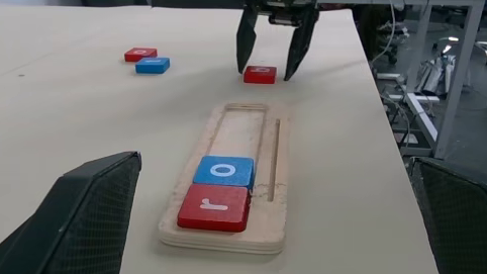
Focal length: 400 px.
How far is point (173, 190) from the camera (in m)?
0.23
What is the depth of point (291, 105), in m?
0.35
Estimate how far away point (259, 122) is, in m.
0.30
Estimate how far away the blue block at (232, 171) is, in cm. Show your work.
Actual size ~ 3.2 cm
Endpoints: (198, 168), (254, 174)
Size in pixels = sqrt((254 - 198)**2 + (174 - 168)**2) = 56 px
Depth = focal length * actual size / size in pixels = 400 * 3.2 / 56 = 22.9 cm
